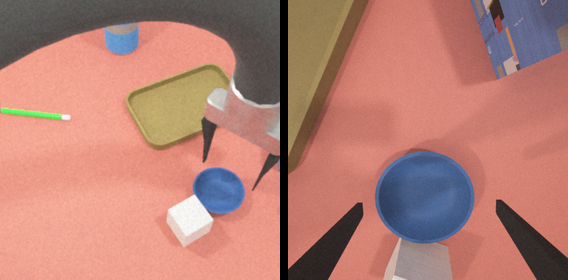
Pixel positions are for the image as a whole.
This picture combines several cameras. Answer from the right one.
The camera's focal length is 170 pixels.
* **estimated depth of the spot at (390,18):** 128 millimeters
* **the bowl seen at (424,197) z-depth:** 149 millimeters
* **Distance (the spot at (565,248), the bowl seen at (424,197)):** 148 millimeters
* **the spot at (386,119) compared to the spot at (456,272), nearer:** the spot at (386,119)
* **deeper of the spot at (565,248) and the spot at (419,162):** the spot at (565,248)
